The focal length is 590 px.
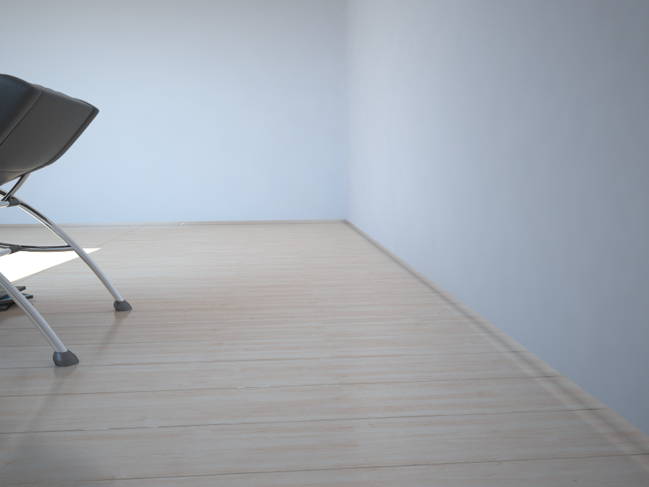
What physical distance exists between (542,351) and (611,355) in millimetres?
390

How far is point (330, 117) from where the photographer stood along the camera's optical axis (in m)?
6.74

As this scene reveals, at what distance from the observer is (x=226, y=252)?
4.54 m

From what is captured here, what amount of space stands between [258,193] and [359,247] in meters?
2.32

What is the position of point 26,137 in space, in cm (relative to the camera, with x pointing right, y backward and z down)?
(-106, -210, -38)

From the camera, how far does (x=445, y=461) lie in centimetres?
132

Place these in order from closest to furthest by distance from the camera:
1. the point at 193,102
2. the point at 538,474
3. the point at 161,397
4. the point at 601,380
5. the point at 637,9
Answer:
the point at 538,474 → the point at 637,9 → the point at 601,380 → the point at 161,397 → the point at 193,102

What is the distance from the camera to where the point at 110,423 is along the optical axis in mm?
1527

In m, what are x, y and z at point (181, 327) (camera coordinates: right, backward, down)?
(-0.59, -2.44, 0.34)

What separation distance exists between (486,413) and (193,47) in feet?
19.4

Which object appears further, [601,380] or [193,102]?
[193,102]

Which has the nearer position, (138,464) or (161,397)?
(138,464)

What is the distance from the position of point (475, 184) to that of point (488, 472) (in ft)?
4.69

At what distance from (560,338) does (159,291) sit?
209 centimetres

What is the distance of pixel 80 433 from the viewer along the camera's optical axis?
1465 millimetres

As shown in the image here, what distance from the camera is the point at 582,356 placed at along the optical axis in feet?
5.35

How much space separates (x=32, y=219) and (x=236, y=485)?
6.25 m

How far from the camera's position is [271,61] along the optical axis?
6.61m

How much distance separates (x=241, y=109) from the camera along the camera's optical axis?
21.8 feet

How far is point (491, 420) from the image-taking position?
5.02ft

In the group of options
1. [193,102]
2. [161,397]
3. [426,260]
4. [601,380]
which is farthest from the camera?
[193,102]

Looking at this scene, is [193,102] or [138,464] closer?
[138,464]

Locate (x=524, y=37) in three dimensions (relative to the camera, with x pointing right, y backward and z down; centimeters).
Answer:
(66, -196, -68)
